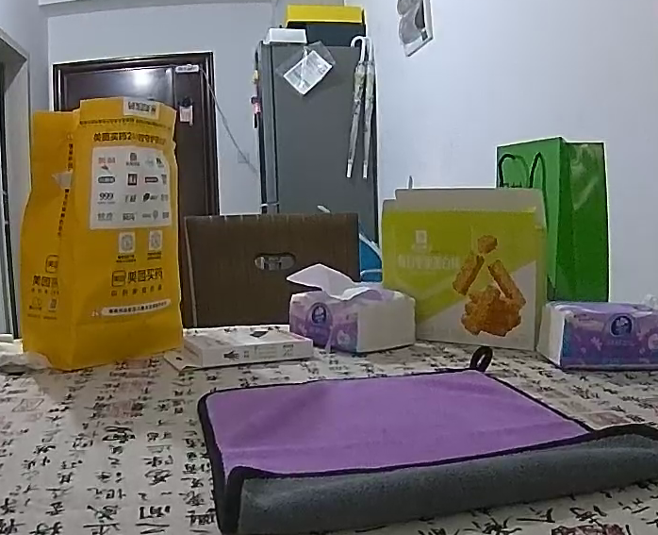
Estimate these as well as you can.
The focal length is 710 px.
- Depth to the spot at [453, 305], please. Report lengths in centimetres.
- 86.7 centimetres
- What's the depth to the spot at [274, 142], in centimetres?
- 344.9 centimetres
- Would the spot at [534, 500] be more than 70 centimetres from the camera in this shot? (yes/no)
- no
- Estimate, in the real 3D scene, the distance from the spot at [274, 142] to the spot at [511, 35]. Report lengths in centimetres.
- 176.5 centimetres
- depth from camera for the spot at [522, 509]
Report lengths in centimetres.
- 36.9 centimetres
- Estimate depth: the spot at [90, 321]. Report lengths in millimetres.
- 744 millimetres
